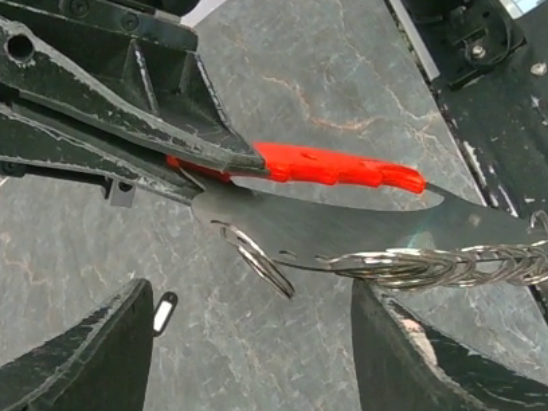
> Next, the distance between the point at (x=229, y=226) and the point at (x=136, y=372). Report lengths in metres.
The Euclidean distance from the point at (x=229, y=226) to the point at (x=136, y=372) measures 0.042 m.
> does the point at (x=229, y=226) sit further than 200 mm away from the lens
no
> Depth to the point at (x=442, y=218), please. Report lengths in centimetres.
The point at (x=442, y=218) has a depth from the camera of 17.6 cm.
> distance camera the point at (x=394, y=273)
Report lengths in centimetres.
From where the picture was taken, the point at (x=394, y=273) is about 14.1 cm away.
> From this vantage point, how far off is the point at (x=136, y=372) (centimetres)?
The distance between the lens and the point at (x=136, y=372) is 12.5 cm.
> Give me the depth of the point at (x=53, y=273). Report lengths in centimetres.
The camera sees the point at (x=53, y=273) at a depth of 75.2 cm.
